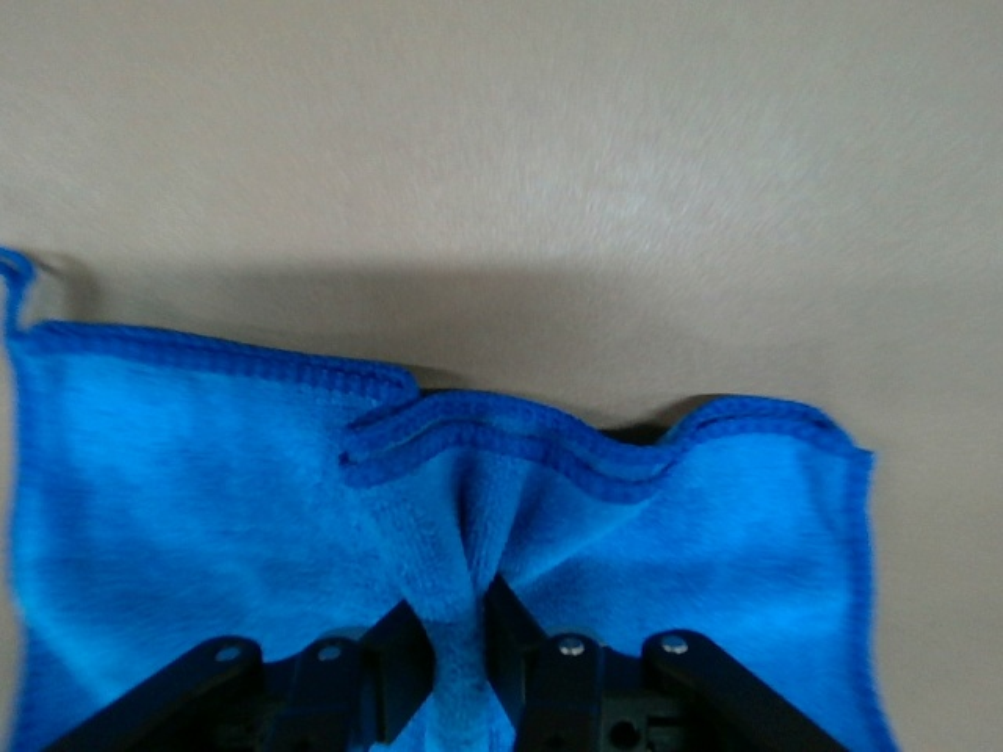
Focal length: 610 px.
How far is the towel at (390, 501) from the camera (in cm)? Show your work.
Real size ≈ 22.1 cm
Edges: (15, 500), (866, 503)
Size in pixels = √((866 - 15)² + (503 - 500)²) = 851 px
Depth = focal length × real size / size in pixels = 610 × 22.1 / 851 = 15.8 cm
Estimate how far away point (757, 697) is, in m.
0.091
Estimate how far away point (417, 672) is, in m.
0.111
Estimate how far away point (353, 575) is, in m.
0.157
